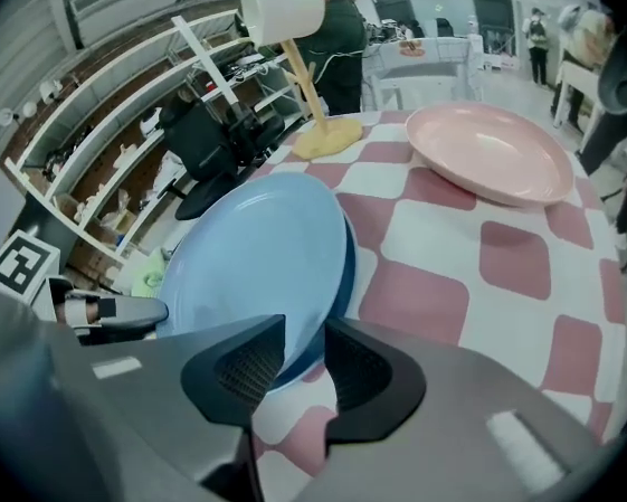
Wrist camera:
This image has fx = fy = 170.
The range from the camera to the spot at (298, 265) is 156 mm.
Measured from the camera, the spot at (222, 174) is 1021 mm away.
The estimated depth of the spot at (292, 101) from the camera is 1958 mm.
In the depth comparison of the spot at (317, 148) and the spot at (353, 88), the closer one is the spot at (317, 148).
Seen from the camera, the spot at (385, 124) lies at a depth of 272 mm.
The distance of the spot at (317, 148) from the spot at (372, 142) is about 104 mm.
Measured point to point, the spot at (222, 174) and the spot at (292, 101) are 1986 mm apart.
